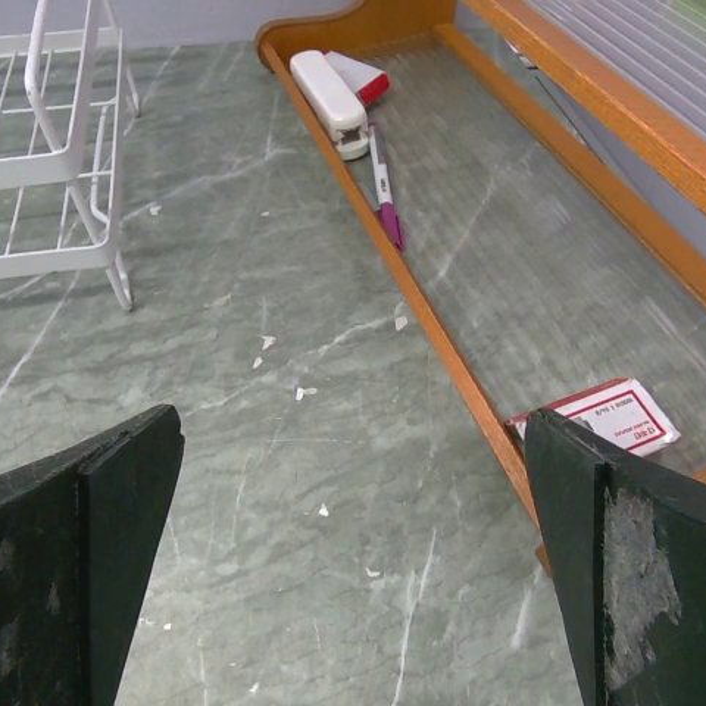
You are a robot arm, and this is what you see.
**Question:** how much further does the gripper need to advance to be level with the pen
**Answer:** 23.2 cm

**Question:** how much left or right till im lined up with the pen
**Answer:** right 1.1 cm

